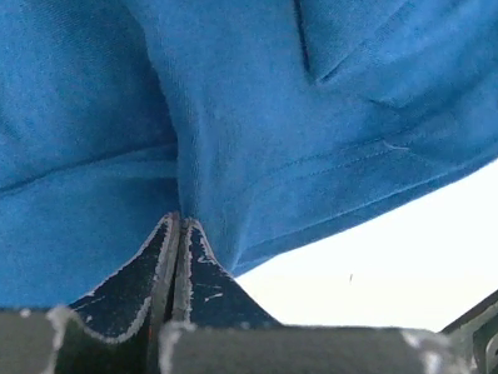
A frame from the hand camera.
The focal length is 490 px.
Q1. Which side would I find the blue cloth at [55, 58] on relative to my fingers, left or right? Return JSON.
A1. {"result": "left"}

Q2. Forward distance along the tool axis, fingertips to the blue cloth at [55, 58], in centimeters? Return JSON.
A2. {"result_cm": 3.8}

